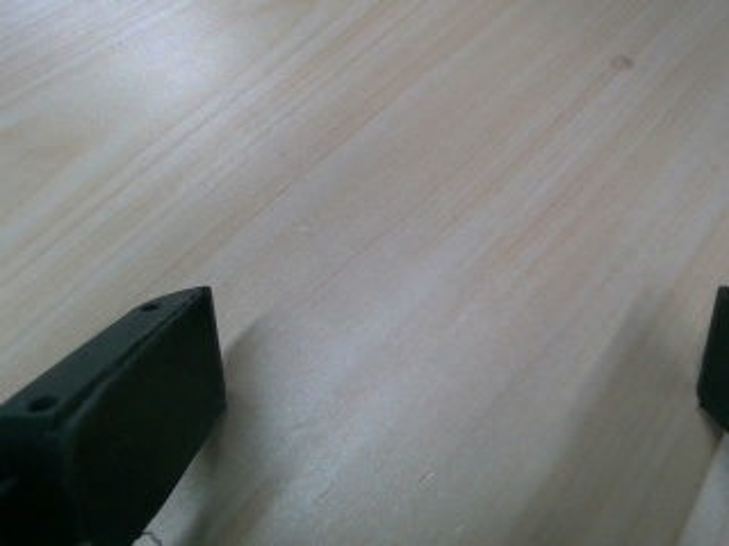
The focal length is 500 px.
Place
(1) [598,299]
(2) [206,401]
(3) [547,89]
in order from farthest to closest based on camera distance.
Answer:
(3) [547,89] > (1) [598,299] > (2) [206,401]

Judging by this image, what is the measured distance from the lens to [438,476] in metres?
0.094

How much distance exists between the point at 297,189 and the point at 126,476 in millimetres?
78

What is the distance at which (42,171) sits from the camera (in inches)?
5.49

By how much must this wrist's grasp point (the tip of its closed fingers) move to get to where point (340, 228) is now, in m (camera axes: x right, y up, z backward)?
(-0.026, 0.018, -0.008)

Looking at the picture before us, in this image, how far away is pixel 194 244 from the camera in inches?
4.83

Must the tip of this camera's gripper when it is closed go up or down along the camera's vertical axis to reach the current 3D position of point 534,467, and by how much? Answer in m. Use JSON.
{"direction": "down", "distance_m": 0.030}

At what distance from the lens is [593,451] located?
0.305 feet

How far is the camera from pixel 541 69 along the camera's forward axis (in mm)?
137

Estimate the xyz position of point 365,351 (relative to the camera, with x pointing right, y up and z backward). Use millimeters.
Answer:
(0, -17, -108)

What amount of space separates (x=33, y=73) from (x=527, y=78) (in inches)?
5.80

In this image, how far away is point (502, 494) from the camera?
0.091m

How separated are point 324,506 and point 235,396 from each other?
0.029 meters

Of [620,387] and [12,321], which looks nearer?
[620,387]

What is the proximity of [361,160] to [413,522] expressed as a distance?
0.085 meters

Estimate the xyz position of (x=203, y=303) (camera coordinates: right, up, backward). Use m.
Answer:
(-0.027, -0.005, -0.087)

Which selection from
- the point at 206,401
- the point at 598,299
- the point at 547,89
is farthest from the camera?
the point at 547,89

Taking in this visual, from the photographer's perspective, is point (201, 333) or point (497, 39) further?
point (497, 39)

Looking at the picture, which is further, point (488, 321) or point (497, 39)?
point (497, 39)

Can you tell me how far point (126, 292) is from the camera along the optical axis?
0.119m

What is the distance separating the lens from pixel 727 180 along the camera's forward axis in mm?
116

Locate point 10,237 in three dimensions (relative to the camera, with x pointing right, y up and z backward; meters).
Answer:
(-0.087, 0.009, -0.130)

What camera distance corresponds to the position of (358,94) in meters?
0.140

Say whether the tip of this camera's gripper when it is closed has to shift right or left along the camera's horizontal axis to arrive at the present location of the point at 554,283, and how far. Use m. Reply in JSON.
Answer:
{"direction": "right", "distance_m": 0.023}

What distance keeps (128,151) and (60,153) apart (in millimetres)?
20

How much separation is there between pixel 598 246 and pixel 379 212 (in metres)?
0.053

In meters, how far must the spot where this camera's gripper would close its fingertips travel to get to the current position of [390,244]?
0.021
